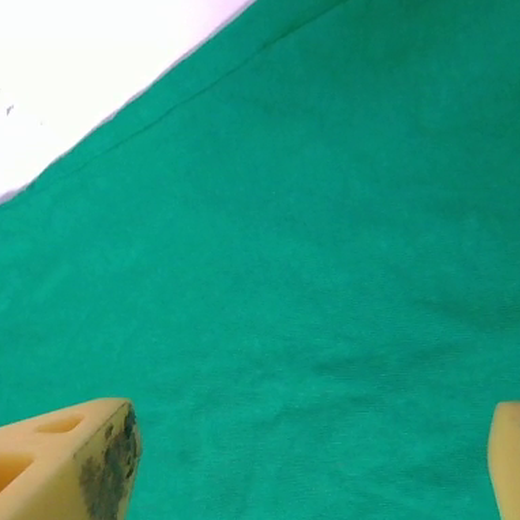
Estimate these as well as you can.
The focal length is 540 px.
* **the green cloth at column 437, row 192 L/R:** Right.
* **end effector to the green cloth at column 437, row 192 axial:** 7 cm.
